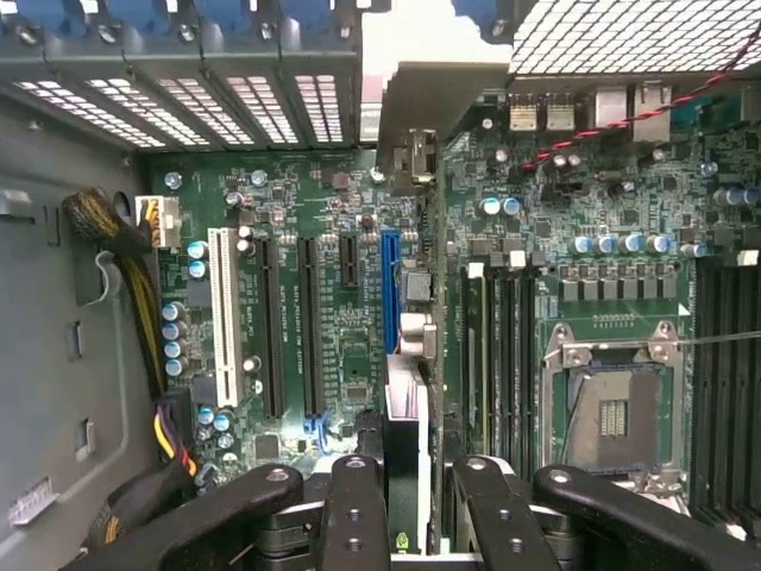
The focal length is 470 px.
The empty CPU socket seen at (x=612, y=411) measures 2.2 inches across.
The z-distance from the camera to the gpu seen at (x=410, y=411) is 4.9 inches.
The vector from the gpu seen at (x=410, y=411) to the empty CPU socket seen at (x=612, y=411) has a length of 6.7 inches.
